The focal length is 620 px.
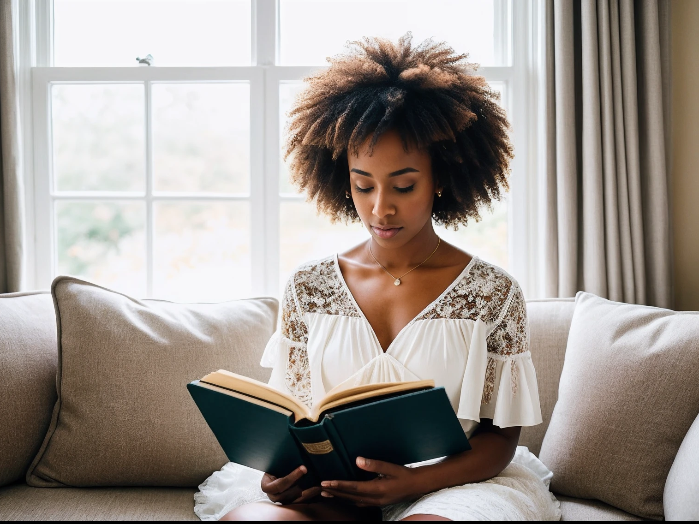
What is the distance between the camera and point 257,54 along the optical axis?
226cm

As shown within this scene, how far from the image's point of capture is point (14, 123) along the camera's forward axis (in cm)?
220

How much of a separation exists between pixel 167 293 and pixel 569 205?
149 centimetres

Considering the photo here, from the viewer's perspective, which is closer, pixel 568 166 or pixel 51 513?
pixel 51 513

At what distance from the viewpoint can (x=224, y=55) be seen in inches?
91.0

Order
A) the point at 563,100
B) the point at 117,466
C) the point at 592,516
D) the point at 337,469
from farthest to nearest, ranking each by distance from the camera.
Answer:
the point at 563,100 → the point at 117,466 → the point at 592,516 → the point at 337,469

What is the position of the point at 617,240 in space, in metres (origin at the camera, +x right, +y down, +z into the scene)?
(0.88, -0.07, 1.98)

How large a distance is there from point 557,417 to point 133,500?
1.07 meters

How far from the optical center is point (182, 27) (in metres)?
2.33

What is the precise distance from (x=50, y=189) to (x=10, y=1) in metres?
0.64

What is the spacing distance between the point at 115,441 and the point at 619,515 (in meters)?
1.23

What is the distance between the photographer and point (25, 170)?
2.34 m

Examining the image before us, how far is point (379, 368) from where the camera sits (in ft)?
4.32

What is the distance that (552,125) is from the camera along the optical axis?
2.05m

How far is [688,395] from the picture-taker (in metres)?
1.31

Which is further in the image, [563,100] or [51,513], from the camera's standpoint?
[563,100]

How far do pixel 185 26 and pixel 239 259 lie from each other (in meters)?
0.87

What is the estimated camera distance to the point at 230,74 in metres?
2.26

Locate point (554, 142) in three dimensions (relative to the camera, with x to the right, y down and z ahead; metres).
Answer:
(0.69, -0.40, 2.06)

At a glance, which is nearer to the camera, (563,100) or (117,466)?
(117,466)

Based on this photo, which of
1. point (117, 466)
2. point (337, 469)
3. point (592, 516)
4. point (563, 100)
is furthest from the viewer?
point (563, 100)

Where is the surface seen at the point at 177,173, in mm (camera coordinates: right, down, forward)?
(-627, -324, 2333)

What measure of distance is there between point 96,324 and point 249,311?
0.41 metres
